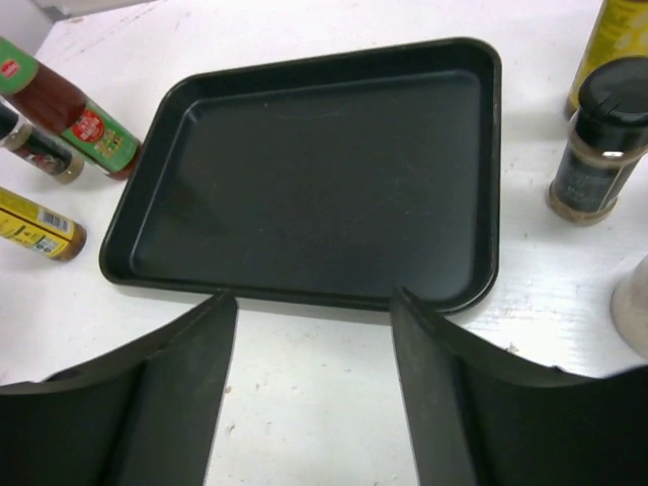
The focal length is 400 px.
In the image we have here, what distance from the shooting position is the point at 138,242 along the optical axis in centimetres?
38.9

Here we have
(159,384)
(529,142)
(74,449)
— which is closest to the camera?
(74,449)

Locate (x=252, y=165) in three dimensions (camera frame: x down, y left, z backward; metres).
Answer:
(-0.077, 0.070, -0.381)

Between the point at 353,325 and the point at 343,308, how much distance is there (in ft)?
0.050

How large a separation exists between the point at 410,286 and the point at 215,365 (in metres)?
0.188

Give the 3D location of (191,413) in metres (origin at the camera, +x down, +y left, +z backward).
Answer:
(0.043, 0.034, -0.102)

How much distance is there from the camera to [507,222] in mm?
281

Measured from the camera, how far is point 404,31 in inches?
15.31

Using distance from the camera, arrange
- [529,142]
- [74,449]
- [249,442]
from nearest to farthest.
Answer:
[74,449]
[249,442]
[529,142]

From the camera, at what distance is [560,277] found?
25.6 cm

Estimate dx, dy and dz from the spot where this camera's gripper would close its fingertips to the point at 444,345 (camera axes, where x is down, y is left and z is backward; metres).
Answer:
(0.003, -0.032, 0.059)

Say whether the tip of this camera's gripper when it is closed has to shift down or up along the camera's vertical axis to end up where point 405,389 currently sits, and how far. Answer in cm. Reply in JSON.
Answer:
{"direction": "down", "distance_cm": 2.6}

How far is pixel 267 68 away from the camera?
0.395m

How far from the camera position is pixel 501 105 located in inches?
11.56

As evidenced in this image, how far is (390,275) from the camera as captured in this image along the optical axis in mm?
293

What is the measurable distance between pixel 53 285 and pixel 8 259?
92mm

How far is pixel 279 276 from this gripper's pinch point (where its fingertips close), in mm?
176

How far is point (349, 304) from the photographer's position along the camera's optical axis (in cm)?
27.3

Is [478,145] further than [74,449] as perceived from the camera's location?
Yes

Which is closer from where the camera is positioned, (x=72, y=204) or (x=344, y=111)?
(x=344, y=111)

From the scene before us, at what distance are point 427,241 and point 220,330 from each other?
0.200 meters

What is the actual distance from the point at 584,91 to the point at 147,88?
18.79 inches

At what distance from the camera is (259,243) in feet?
1.121

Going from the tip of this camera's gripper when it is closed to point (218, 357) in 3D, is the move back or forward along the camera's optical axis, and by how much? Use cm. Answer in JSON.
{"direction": "back", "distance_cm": 2.3}

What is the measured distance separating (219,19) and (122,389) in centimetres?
54.5

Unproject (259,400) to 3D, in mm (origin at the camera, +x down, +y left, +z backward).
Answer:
(112, 48, -288)
